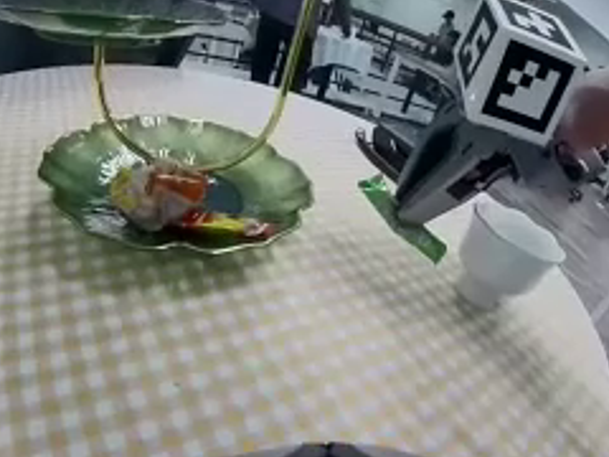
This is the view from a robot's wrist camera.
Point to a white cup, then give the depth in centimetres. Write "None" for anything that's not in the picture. (503, 252), 35cm
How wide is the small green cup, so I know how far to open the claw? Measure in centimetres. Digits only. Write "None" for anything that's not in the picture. None
